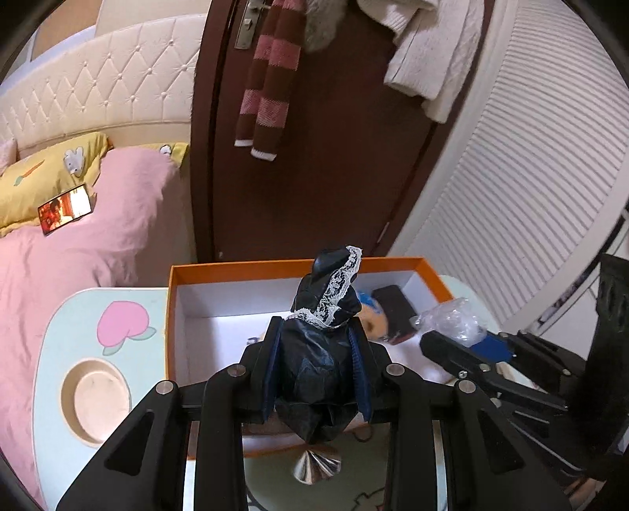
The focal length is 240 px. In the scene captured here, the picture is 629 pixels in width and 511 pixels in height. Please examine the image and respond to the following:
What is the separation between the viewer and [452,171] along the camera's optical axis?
2.283ft

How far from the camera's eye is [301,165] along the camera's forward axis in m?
0.712

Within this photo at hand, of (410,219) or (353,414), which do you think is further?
(410,219)

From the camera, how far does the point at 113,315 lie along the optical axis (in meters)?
0.167

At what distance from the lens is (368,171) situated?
758 mm

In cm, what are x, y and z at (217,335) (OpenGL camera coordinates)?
(-8.1, -6.2, -18.9)

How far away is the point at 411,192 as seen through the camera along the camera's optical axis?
2.691 ft

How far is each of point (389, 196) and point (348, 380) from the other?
2.783ft

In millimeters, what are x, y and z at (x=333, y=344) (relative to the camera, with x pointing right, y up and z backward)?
(9, -36, -100)

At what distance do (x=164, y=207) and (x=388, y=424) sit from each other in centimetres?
60.3

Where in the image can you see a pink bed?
(79,236)

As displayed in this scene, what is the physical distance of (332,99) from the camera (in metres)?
0.564

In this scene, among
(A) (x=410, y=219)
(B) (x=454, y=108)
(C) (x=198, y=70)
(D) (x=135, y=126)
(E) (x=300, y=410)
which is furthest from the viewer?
(A) (x=410, y=219)

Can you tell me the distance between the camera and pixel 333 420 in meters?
0.088

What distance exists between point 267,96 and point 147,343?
1.766ft

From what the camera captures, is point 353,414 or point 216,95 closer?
point 353,414

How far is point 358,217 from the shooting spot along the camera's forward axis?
2.952ft

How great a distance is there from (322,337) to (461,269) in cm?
73.0
